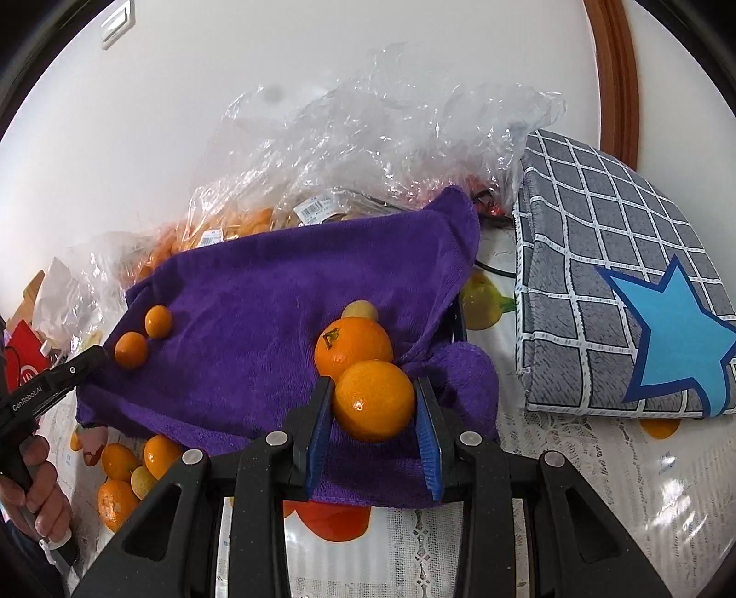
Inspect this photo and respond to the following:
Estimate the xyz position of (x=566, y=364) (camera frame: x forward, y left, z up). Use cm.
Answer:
(12.1, -10.1, -2.7)

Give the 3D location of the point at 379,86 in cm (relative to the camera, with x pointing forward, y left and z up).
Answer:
(18.3, -0.5, 19.1)

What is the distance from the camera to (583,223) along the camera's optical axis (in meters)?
0.18

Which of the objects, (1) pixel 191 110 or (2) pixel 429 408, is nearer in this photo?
(2) pixel 429 408

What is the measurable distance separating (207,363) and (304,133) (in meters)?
0.29

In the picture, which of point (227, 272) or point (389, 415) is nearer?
point (389, 415)

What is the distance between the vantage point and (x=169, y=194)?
373 millimetres

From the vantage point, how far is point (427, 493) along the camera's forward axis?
9.5 centimetres

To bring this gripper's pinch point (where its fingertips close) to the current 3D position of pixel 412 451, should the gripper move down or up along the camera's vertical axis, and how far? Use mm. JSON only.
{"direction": "down", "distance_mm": 29}

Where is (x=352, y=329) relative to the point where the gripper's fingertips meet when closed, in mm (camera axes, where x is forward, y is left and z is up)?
(15, 11, 28)

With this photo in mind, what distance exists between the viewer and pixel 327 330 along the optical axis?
0.494 ft

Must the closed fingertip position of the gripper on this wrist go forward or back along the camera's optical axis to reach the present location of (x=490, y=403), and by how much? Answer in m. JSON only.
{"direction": "back", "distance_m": 0.022}

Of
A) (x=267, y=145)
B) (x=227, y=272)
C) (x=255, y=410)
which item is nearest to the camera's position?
(x=255, y=410)

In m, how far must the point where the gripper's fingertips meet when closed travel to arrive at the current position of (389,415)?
0.03

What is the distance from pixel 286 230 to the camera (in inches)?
10.31

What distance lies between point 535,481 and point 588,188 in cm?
27.1

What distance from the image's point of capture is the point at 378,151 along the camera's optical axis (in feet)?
0.92

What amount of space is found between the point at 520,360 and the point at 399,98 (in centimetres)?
23.1

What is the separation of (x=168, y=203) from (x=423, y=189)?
1.443 feet

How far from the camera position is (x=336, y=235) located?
251 mm

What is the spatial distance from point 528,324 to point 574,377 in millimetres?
45

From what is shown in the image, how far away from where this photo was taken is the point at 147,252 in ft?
1.07

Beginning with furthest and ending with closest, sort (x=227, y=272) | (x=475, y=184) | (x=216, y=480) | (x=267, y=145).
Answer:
1. (x=267, y=145)
2. (x=227, y=272)
3. (x=475, y=184)
4. (x=216, y=480)

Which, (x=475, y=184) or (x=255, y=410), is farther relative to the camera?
(x=475, y=184)

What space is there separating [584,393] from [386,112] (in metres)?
0.29

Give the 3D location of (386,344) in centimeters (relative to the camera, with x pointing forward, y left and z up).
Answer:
(14.5, -0.7, -1.6)

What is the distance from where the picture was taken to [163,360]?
0.673 feet
